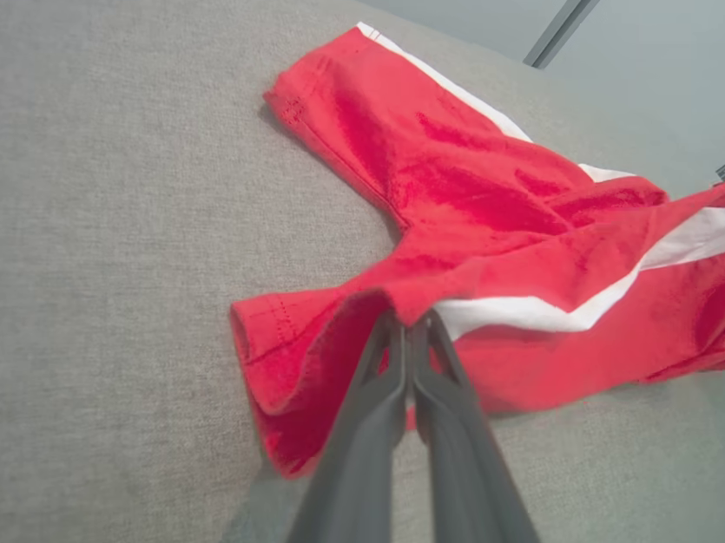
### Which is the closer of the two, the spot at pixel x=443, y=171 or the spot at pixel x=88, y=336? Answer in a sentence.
Looking at the spot at pixel x=443, y=171 and the spot at pixel x=88, y=336, the camera sits closer to the spot at pixel x=88, y=336.

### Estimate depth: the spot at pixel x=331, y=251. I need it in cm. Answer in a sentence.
Along the camera's viewing axis, the spot at pixel x=331, y=251 is 20.5 cm out.

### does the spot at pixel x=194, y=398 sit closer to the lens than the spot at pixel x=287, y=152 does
Yes.

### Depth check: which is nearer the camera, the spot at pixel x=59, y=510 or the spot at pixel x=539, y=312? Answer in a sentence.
In the depth comparison of the spot at pixel x=59, y=510 and the spot at pixel x=539, y=312, the closer one is the spot at pixel x=59, y=510.

